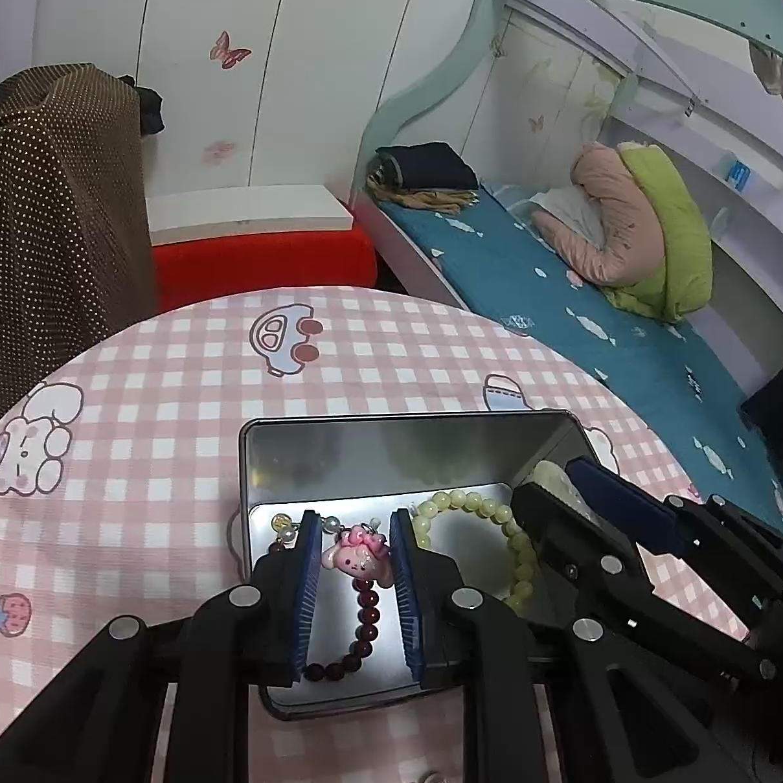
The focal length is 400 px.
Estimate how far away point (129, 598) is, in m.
0.143
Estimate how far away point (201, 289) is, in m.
1.050
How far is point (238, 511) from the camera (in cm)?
18.0
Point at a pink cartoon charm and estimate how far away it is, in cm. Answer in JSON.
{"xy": [361, 553], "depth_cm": 12.5}
